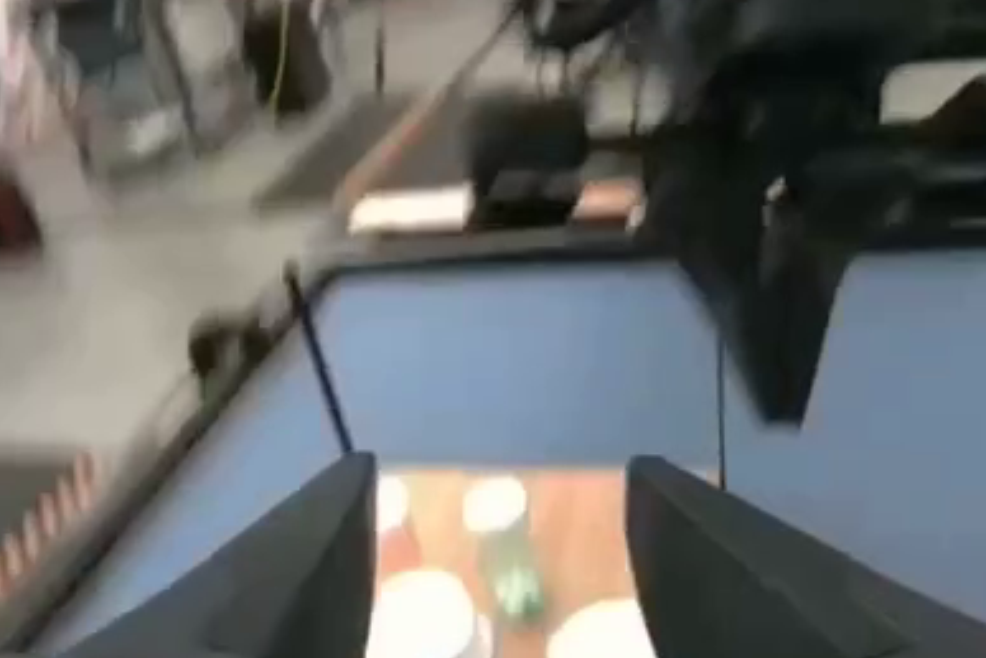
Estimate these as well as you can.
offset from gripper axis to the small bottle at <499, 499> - Right by 0.7 inches, down by 4.7 inches.
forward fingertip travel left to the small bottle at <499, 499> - 7.9 inches.
